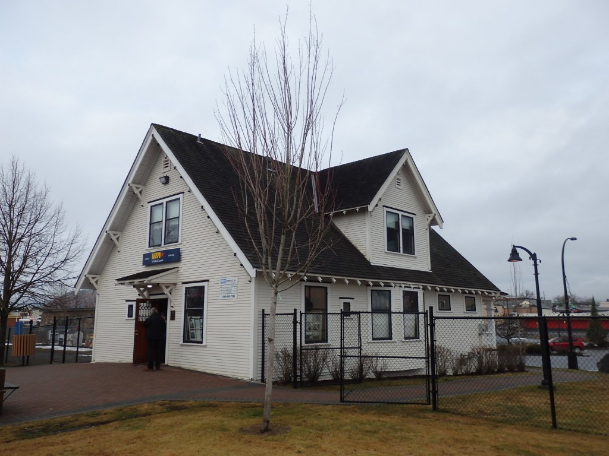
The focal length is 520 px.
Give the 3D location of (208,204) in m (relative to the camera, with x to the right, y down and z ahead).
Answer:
(-2.92, -0.72, 15.82)

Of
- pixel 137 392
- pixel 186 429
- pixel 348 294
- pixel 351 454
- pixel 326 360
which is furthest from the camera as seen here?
pixel 348 294

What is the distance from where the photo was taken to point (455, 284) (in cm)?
2239

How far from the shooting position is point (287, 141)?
9461 mm

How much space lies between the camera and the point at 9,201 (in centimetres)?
2325

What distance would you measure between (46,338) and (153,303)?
84.6 feet

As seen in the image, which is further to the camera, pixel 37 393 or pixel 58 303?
pixel 58 303

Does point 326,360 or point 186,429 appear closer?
point 186,429

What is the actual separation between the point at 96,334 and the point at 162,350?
4663mm

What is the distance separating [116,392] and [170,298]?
17.1ft

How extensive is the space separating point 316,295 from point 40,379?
840 centimetres

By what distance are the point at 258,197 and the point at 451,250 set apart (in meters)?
19.2

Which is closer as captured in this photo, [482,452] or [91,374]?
[482,452]

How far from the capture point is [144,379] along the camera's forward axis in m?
14.2

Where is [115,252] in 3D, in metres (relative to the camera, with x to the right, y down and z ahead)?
(-7.46, 0.98, 20.53)

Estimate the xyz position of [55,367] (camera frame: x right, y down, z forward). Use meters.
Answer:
(-8.71, 4.90, 18.19)

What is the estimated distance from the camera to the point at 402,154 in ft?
67.8

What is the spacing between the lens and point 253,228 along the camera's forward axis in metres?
15.7

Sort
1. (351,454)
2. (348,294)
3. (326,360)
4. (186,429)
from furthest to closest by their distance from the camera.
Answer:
(348,294), (326,360), (186,429), (351,454)

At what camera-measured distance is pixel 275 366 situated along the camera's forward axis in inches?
579

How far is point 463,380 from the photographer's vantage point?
15852 millimetres

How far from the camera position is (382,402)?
10.7 meters

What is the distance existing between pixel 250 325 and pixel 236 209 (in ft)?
12.8
